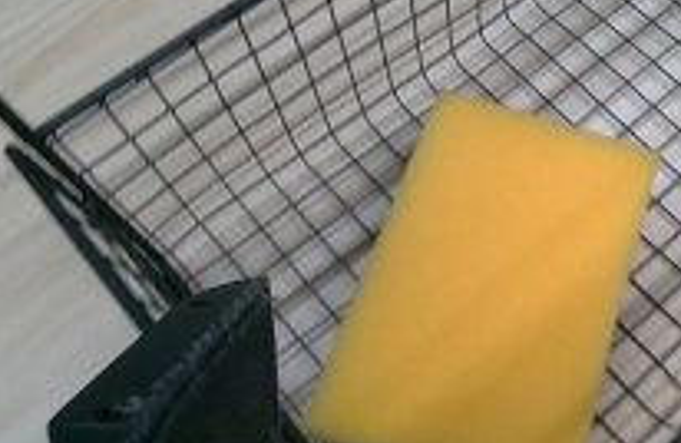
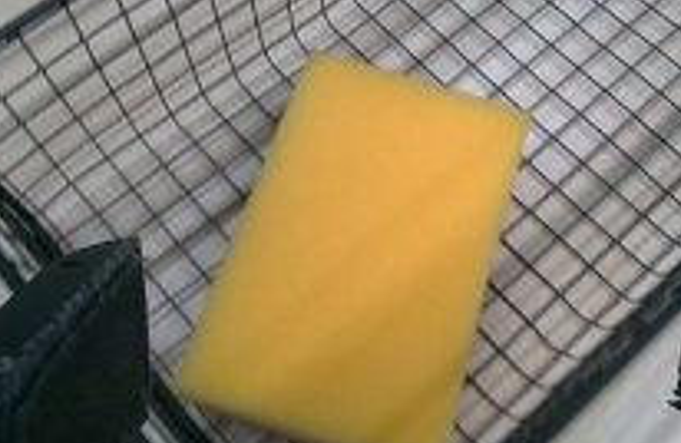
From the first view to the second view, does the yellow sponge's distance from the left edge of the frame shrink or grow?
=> shrink
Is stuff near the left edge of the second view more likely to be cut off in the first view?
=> no
